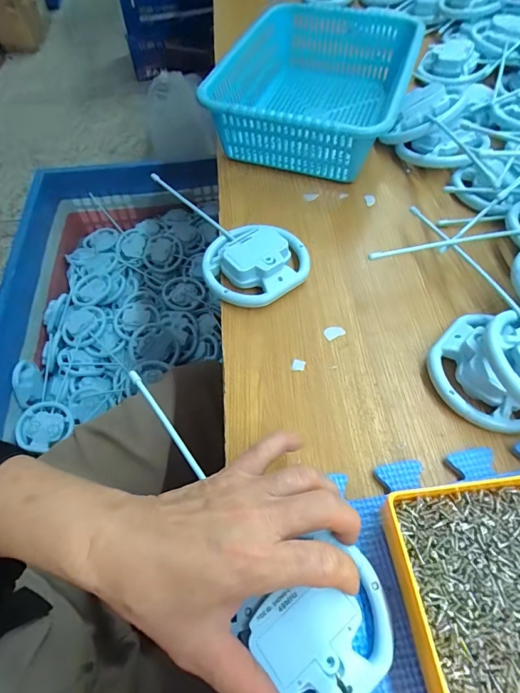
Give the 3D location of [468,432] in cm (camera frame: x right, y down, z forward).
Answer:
(16.4, 6.7, 30.9)

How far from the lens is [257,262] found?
14.67 inches

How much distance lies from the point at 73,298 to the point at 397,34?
0.860m

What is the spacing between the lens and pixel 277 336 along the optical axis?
1.177 ft

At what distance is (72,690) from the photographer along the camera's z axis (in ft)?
0.942

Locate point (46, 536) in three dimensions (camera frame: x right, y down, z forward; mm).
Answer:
(-111, 98, 204)

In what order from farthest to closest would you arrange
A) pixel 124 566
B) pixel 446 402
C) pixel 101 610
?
pixel 101 610 > pixel 446 402 > pixel 124 566

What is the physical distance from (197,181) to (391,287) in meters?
0.903

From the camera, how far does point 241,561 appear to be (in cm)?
19.1

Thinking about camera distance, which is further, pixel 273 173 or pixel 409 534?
pixel 273 173

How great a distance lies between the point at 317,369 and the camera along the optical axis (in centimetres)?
34.3

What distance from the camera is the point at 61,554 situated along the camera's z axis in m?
0.200

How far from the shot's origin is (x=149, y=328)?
880 mm

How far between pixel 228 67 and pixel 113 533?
53.8 cm

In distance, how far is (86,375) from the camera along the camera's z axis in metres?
0.894

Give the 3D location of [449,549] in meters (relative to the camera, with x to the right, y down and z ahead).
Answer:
(0.112, 0.120, 0.233)

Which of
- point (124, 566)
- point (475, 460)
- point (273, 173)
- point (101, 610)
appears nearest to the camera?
point (124, 566)

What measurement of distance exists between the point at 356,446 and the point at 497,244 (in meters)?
0.265

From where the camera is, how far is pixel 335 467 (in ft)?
0.968

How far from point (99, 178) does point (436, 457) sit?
43.88 inches

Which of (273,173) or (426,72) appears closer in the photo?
(273,173)

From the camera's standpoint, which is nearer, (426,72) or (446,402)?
(446,402)

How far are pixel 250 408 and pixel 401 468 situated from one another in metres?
0.123
